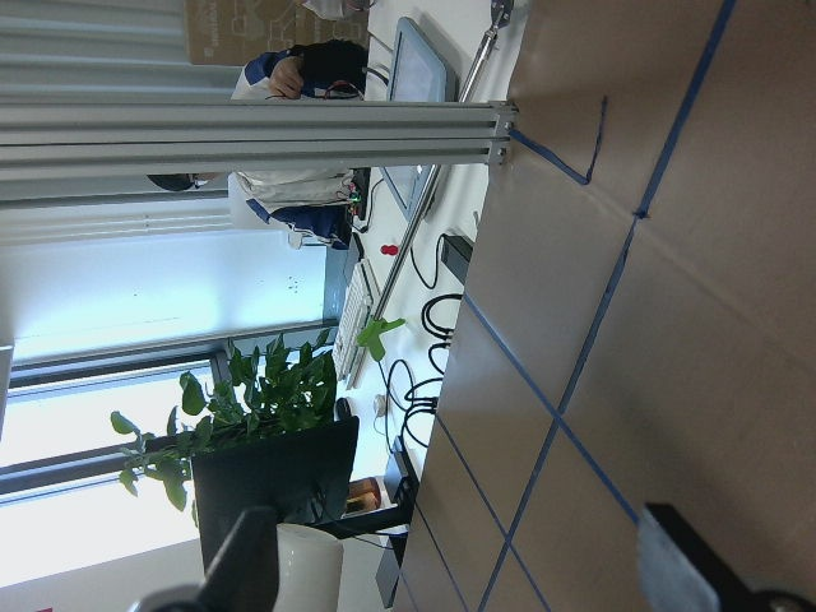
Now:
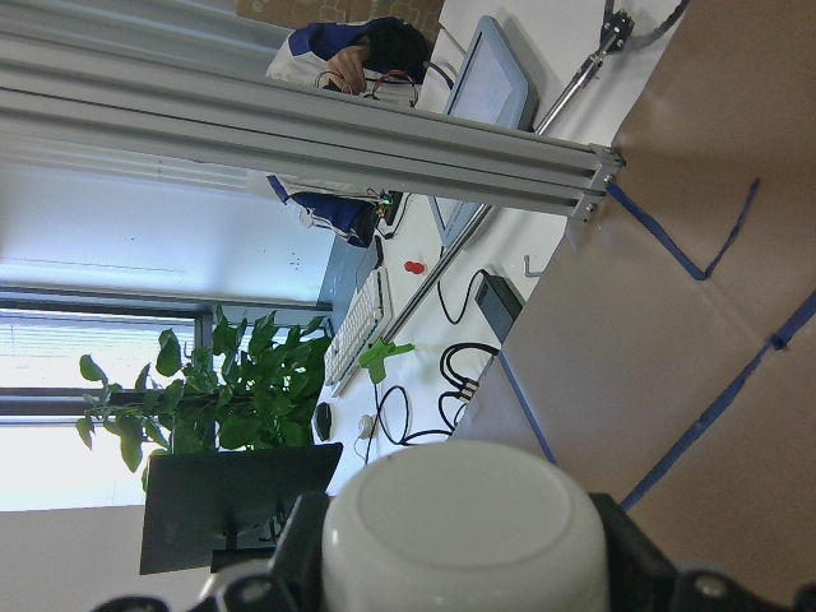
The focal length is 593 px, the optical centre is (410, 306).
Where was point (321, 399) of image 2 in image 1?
[338, 396]
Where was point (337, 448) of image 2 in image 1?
[354, 421]
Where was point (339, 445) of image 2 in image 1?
[356, 418]
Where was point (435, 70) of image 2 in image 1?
[372, 74]
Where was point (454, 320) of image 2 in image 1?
[431, 285]
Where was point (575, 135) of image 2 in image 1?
[490, 100]
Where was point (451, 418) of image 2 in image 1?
[442, 365]
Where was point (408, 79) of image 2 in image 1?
[352, 88]
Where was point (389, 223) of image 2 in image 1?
[362, 218]
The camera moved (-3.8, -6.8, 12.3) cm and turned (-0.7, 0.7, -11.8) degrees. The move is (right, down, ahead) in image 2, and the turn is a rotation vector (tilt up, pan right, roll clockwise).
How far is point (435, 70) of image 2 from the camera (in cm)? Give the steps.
Same point in image 1: (372, 74)
Lens distortion: small
Corrected for the turn = (372, 74) rotated by (0.7, -0.7, 11.8) degrees = (414, 62)
Shift in x = 414 - 435 = -21 px
Pixels from centre = 414 - 410 = 4 px
Depth = (focal length · move right - pixels from centre · move ahead) / shift = (593 · (-3.8) - 4 · 12.3) / (-21) = (-2253.4 - 49.2) / (-21) = -2302.6 / (-21) = 109.6 cm
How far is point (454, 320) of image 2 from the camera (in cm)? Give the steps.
Same point in image 1: (431, 285)
Lens distortion: small
Corrected for the turn = (431, 285) rotated by (0.7, -0.7, 11.8) degrees = (428, 282)
Shift in y = 282 - 320 = -38 px
Pixels from centre = 282 - 306 = -24 px
Depth = (focal length · move down - pixels from centre · move ahead) / shift = (593 · (-6.8) - (-24) · 12.3) / (-38) = (-4032.4 - (-295.2)) / (-38) = -3737.2 / (-38) = 98.3 cm
